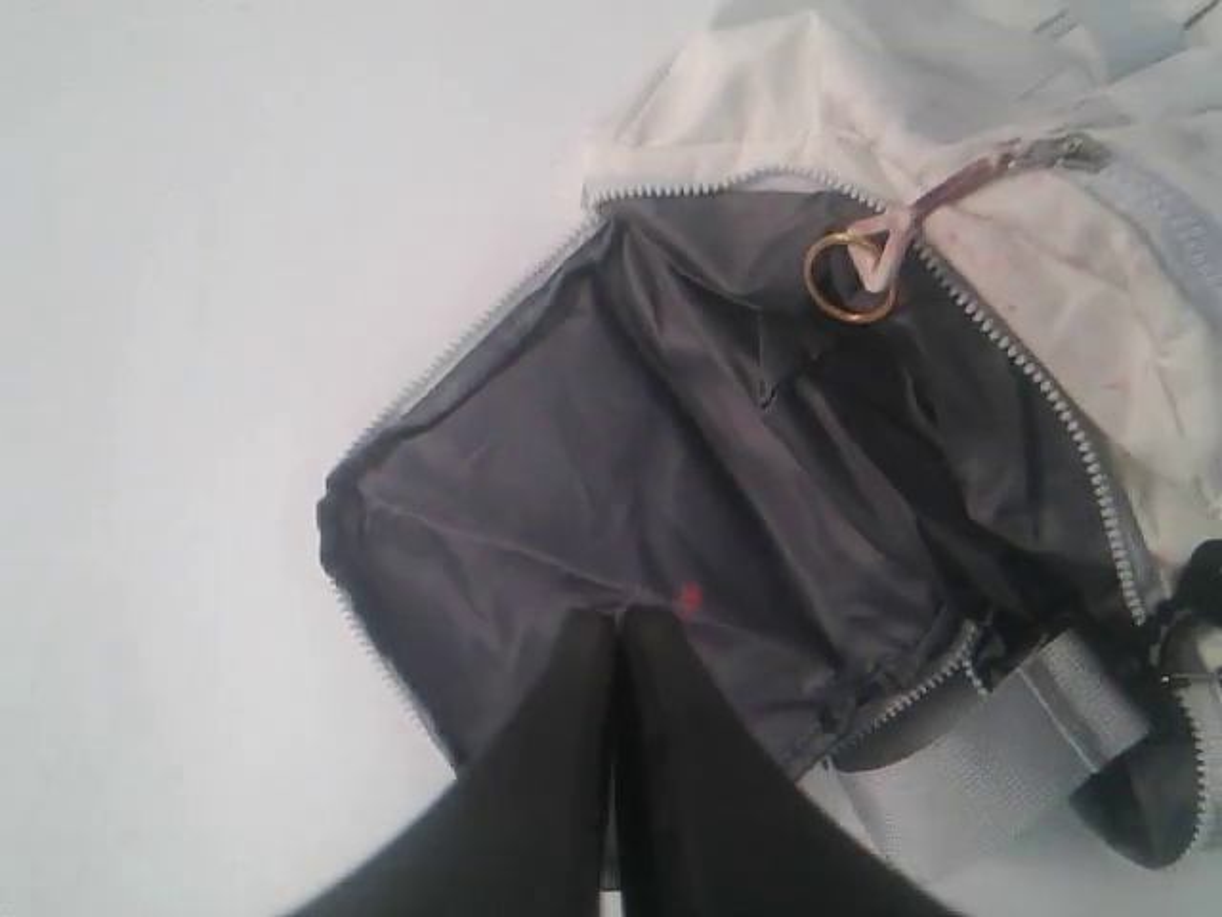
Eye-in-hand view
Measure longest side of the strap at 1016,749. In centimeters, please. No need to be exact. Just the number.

9

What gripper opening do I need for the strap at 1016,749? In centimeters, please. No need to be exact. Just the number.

5

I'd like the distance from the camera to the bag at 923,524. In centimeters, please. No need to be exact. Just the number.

32

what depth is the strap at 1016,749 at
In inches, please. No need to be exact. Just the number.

11

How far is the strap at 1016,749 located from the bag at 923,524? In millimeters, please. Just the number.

74

